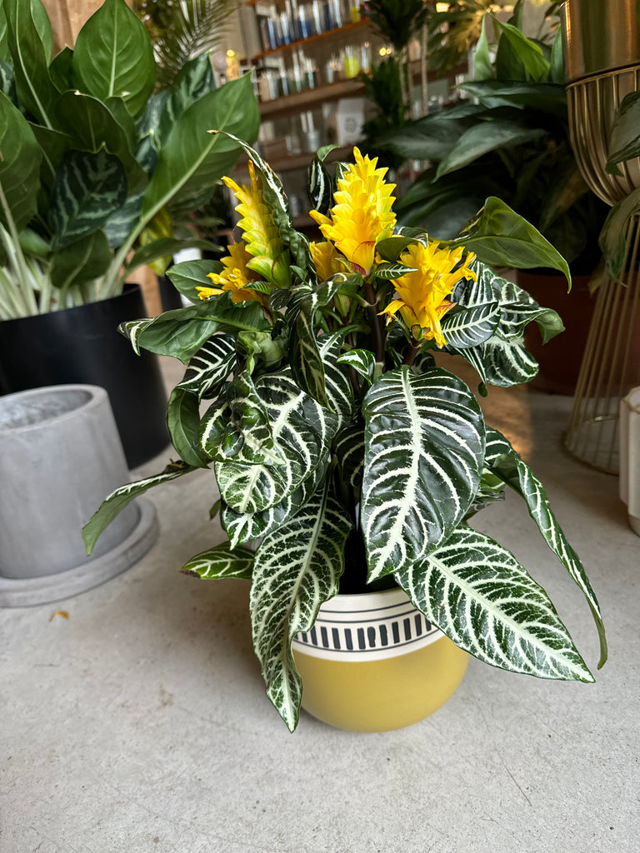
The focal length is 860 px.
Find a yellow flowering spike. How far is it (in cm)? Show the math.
Location: (260, 232)
Opposite edges: (249, 161), (279, 286)
Size in the image = sqrt((279 - 249)^2 + (286 - 161)^2) = 129 px
Real size ≈ 9.4 cm
Distance from the camera = focal length * real size / size in the image = 860 * 9.4 / 129 = 62.7 cm
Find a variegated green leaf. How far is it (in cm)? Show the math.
Location: (295, 593)
Opposite edges: (275, 707), (326, 487)
Size in the image = sqrt((326 - 275)^2 + (707 - 487)^2) = 226 px
Real size ≈ 17.1 cm
Distance from the camera = focal length * real size / size in the image = 860 * 17.1 / 226 = 65.1 cm
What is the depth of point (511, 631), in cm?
60.7
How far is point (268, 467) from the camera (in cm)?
59.9
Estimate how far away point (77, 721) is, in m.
0.821
